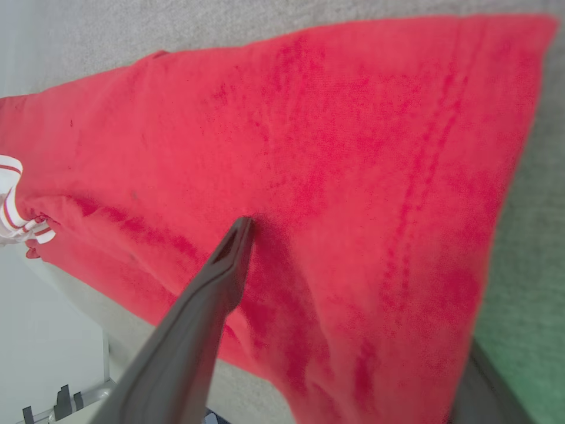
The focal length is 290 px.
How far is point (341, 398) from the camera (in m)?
0.096
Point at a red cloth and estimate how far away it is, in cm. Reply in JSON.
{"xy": [338, 130], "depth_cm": 8.5}
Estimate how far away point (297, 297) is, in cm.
10.5
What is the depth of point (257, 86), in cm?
9.8
